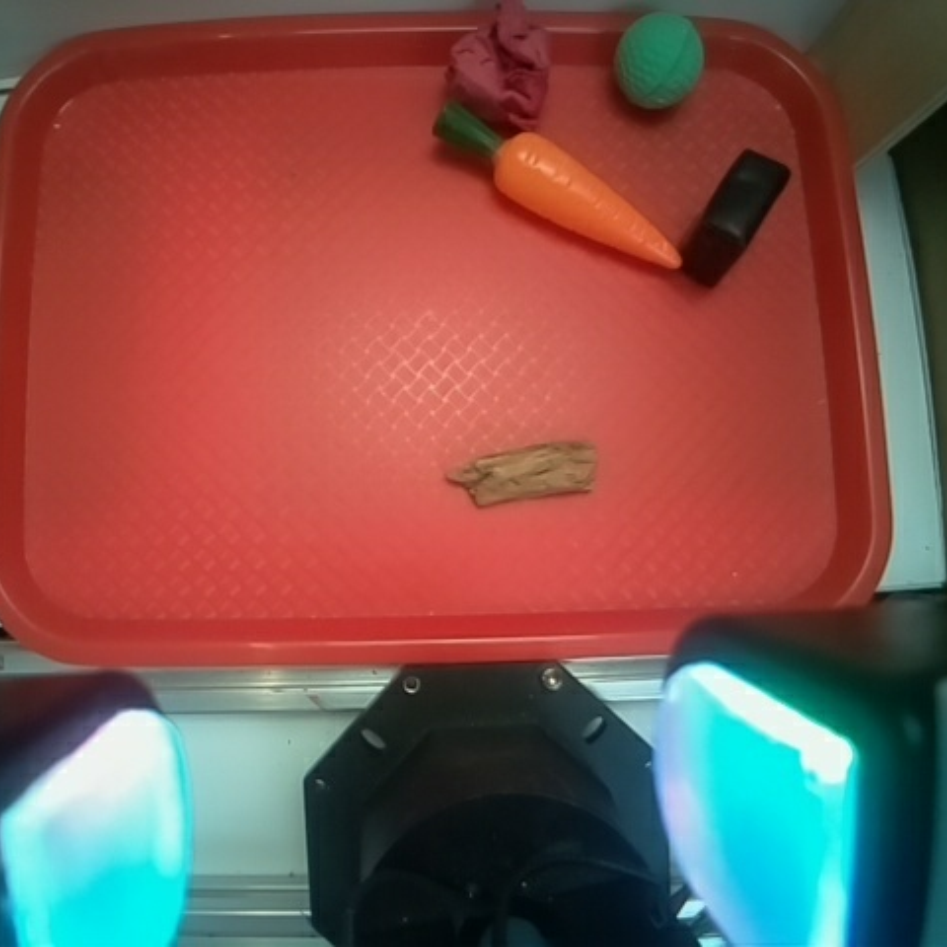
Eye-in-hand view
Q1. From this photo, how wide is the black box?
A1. 22 mm

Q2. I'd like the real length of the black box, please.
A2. 56 mm

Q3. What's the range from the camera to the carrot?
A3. 285 mm

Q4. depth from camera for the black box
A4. 257 mm

